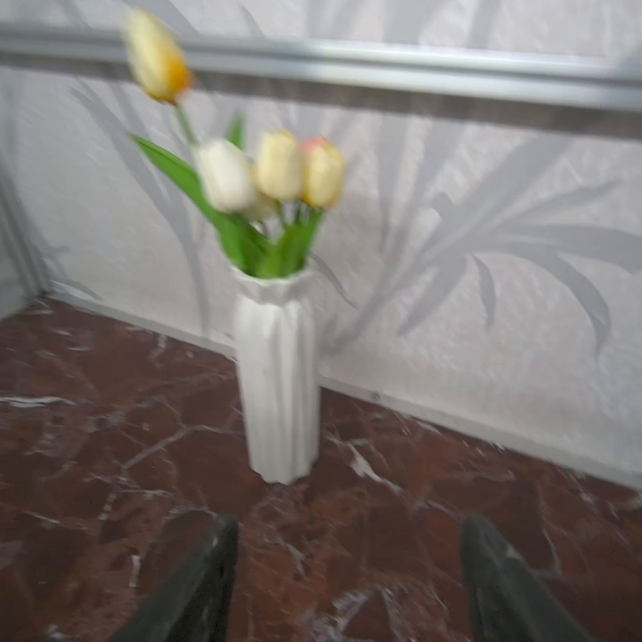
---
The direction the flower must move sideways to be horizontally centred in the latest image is right.
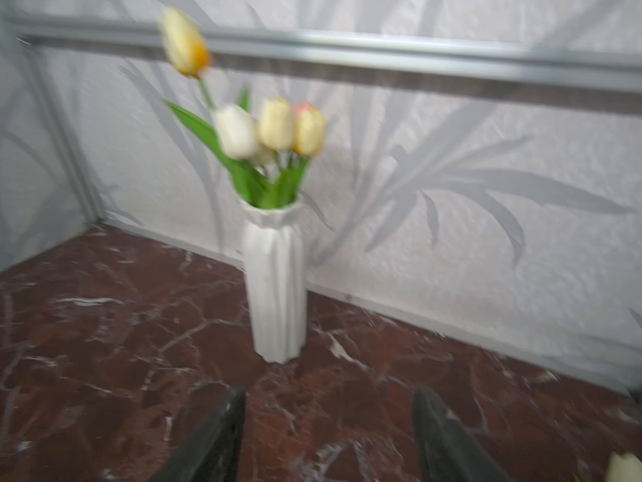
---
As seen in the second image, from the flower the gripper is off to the right.
